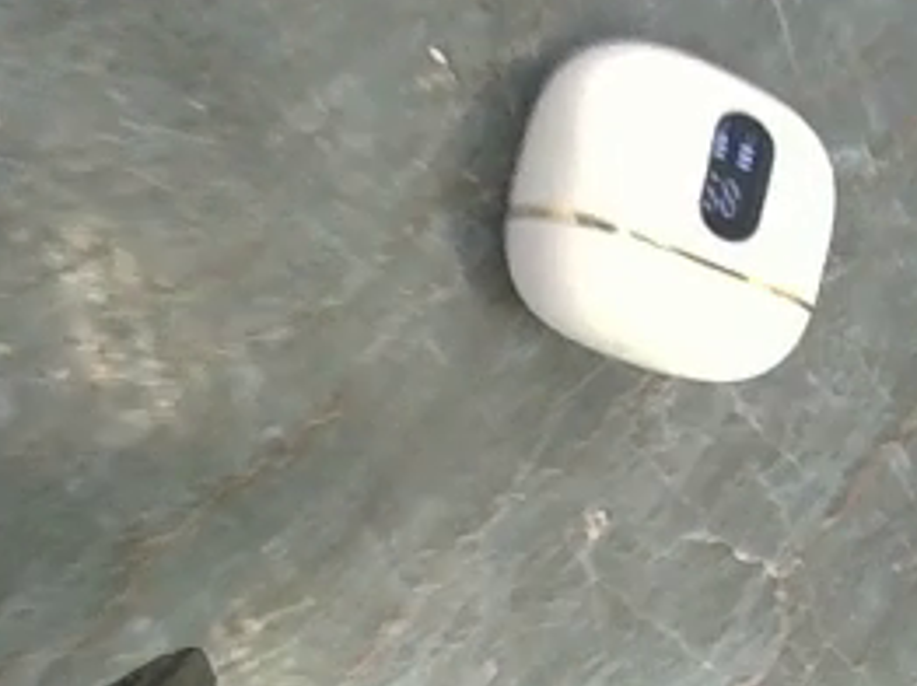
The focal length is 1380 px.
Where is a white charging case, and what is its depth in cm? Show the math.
Pixel: (673, 183)
Edge pixels: (631, 361), (712, 67)
Apparent span = √((712 − 631)² + (361 − 67)²) = 305 px
Physical span ≈ 4.3 cm
Distance = focal length × physical span / apparent span = 1380 × 4.3 / 305 = 19.5 cm
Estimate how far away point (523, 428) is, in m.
0.212
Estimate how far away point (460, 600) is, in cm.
21.1
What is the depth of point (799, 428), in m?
0.246
